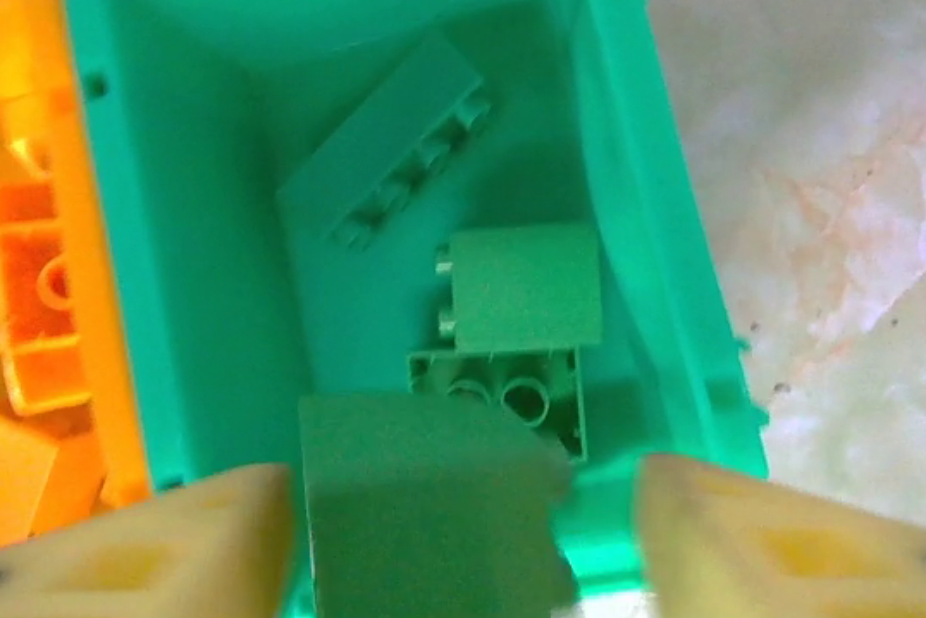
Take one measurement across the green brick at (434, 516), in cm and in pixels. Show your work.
Real size ≈ 3.1 cm
Edges: (308, 516), (551, 516)
Size in pixels = 551 − 308 = 243 px
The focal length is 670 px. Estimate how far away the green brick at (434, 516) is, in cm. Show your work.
Depth = focal length × real size ÷ size in pixels = 670 × 3.1 ÷ 243 = 8.5 cm
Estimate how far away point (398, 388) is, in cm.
20.9
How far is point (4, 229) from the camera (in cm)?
16.9
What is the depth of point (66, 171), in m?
0.146
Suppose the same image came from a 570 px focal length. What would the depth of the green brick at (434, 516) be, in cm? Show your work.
Depth = focal length × real size ÷ size in pixels = 570 × 3.1 ÷ 243 = 7.3 cm
